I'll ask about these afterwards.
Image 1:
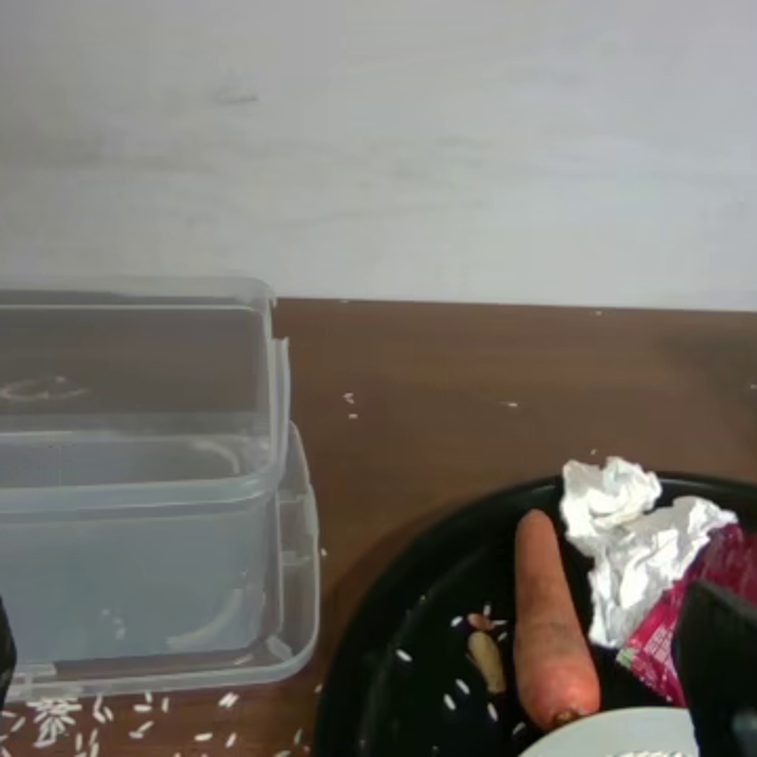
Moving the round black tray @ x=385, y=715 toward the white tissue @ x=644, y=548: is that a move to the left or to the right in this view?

right

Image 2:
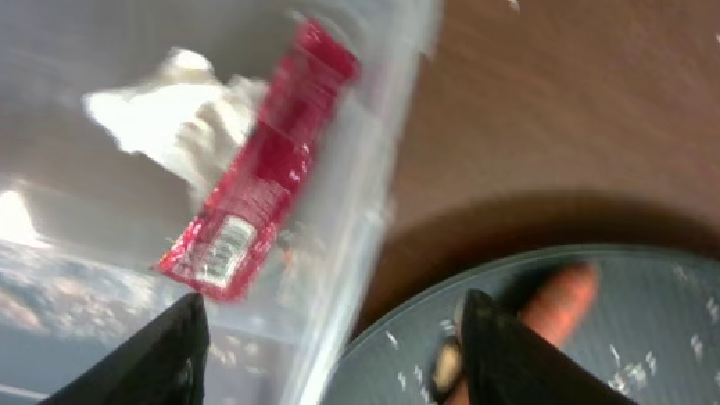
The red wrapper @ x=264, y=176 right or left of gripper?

left

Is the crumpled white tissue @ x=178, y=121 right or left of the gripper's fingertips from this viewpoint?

left

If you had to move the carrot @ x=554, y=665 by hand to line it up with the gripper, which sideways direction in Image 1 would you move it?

left

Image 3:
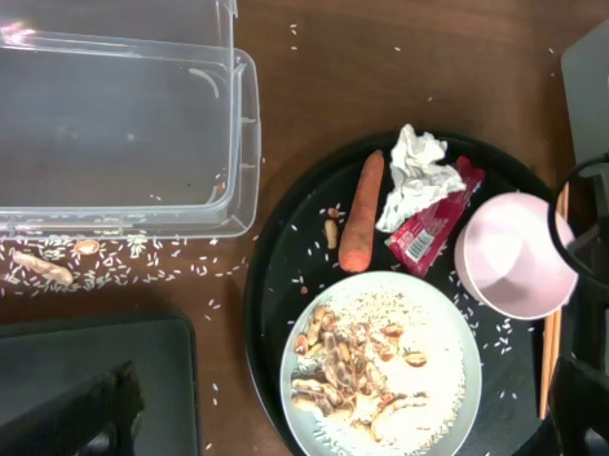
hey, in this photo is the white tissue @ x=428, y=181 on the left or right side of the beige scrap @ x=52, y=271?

right

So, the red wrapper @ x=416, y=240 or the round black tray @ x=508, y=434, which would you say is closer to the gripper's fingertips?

red wrapper

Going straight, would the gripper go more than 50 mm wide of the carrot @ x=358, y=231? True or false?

True.

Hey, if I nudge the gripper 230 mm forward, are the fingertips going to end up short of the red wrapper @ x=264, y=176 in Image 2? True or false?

False.

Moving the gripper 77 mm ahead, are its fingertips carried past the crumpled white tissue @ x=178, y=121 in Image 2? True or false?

False.

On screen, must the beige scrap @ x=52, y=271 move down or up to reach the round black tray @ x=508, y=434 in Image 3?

down

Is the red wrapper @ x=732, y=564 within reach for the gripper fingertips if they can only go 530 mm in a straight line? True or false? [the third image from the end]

True.

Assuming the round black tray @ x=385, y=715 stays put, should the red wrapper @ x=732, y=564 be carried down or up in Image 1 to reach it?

down

